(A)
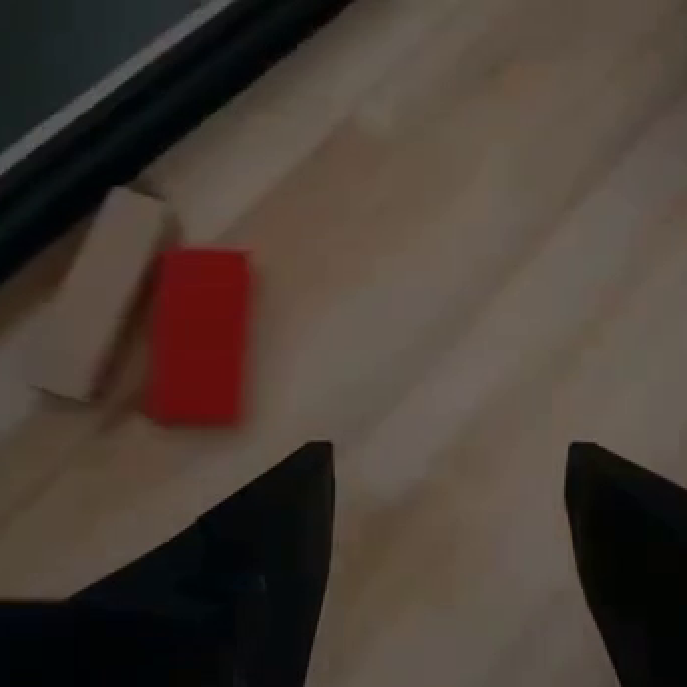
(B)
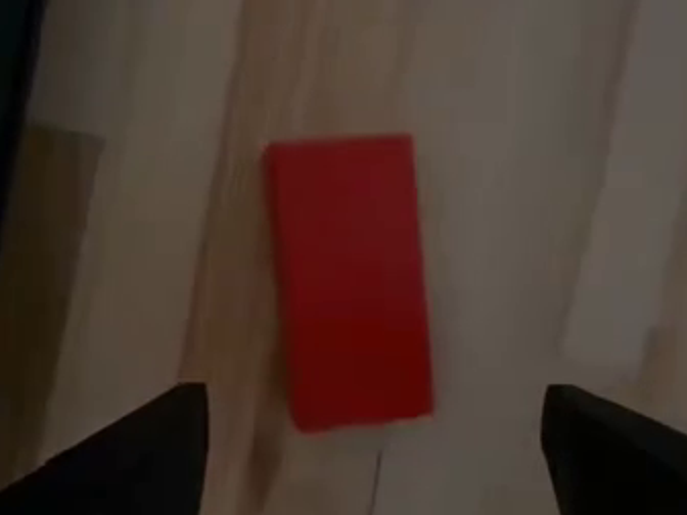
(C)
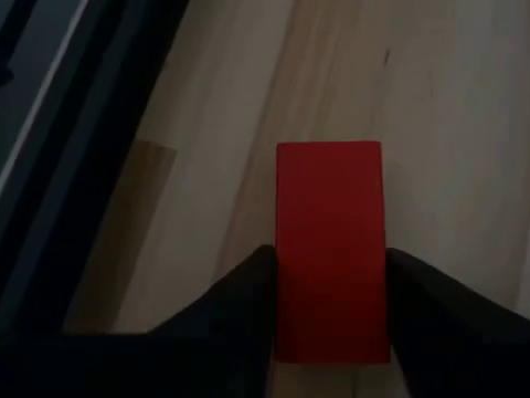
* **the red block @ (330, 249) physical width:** 2.8 cm.
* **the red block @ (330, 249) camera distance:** 9.3 cm.
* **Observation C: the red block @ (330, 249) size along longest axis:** 5.7 cm.
